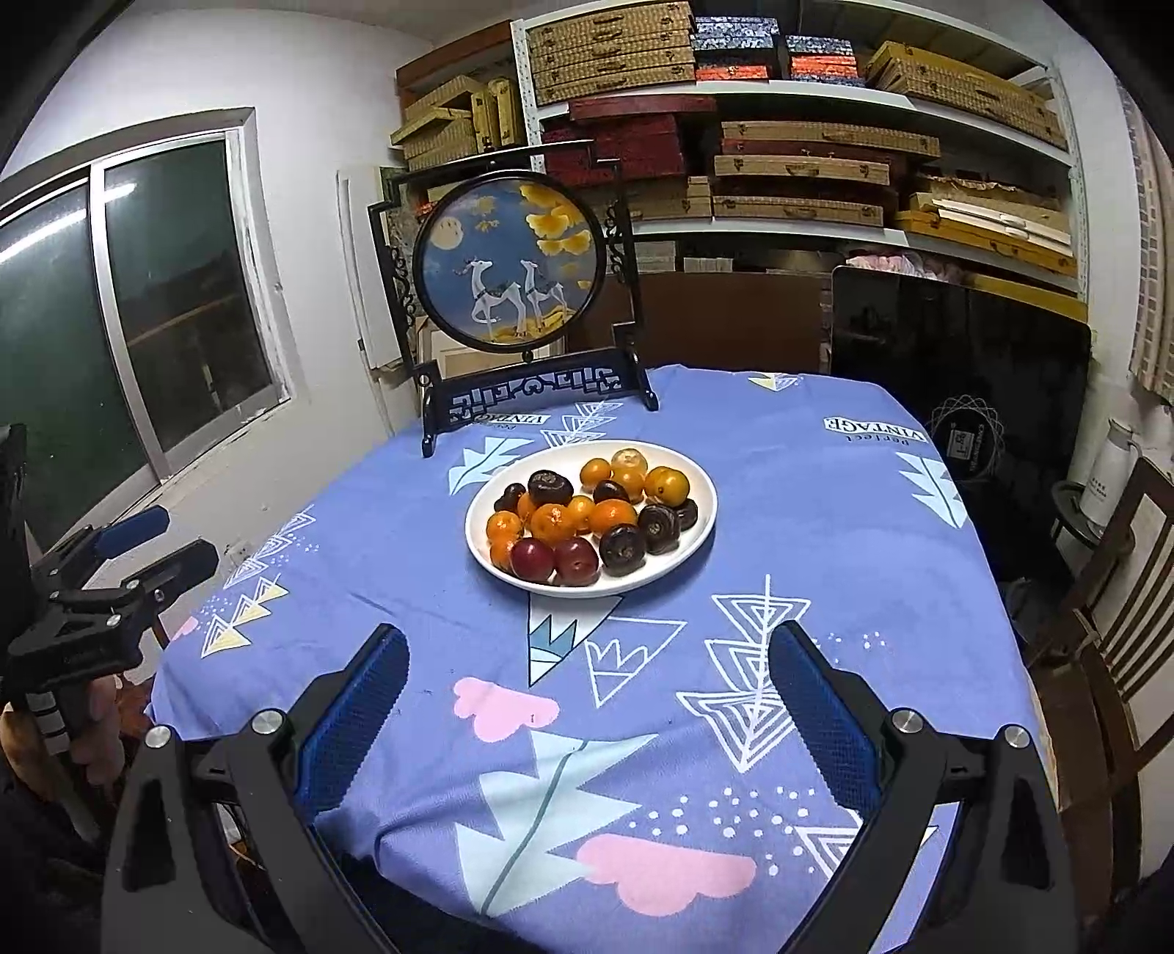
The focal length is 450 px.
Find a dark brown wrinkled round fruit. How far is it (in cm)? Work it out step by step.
Location: (621, 548)
Edges: (602, 559), (644, 538)
Size in pixels = √((644 − 602)² + (559 − 538)²) = 47 px
Physical size ≈ 4.2 cm
Distance from the camera = focal length × physical size ÷ size in pixels = 450 × 4.2 ÷ 47 = 40.2 cm
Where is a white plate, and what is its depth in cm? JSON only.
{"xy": [569, 459], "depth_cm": 56.0}
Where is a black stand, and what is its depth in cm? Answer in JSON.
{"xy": [605, 372], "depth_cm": 76.9}
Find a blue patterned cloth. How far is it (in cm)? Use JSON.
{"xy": [629, 793], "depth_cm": 23.7}
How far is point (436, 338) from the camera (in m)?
1.647
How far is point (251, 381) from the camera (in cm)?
118.3
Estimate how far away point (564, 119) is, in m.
1.091
